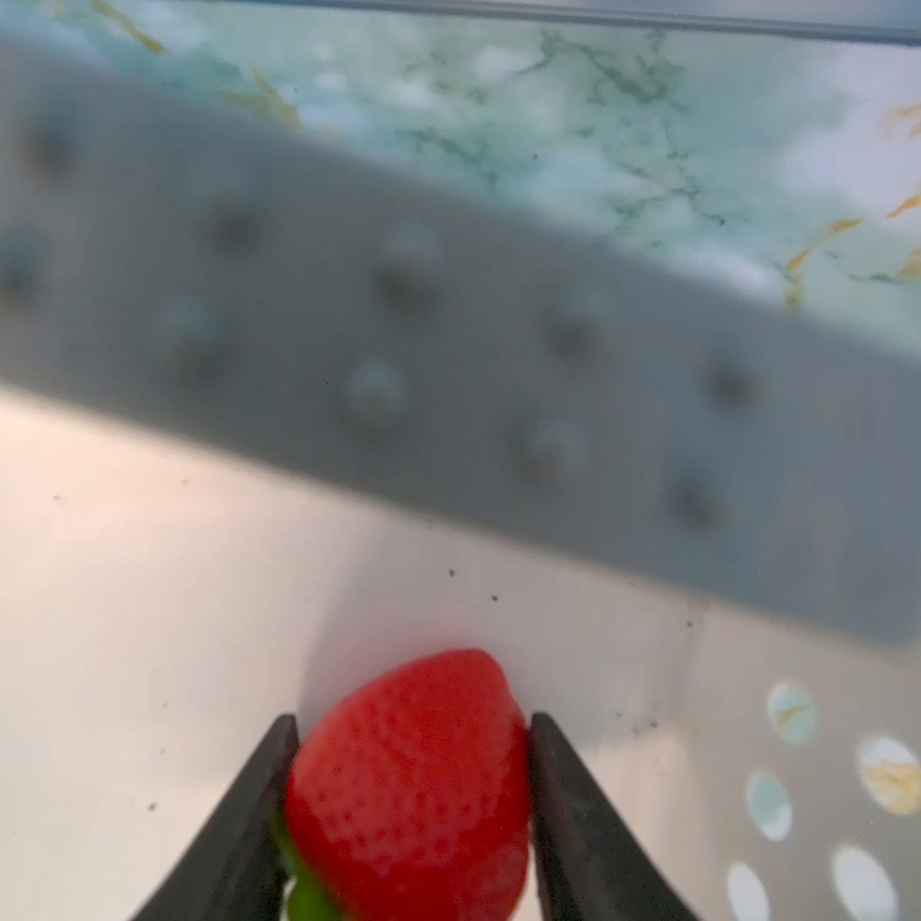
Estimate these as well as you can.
Query: Give the lateral move that would center the gripper on the red strawberry. Give it in cm.
Result: 0.1 cm right
